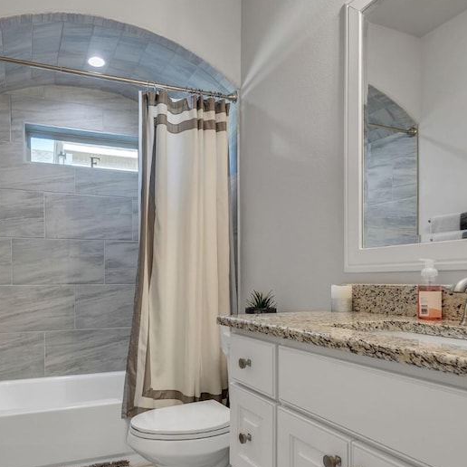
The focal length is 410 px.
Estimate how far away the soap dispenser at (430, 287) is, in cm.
117.3
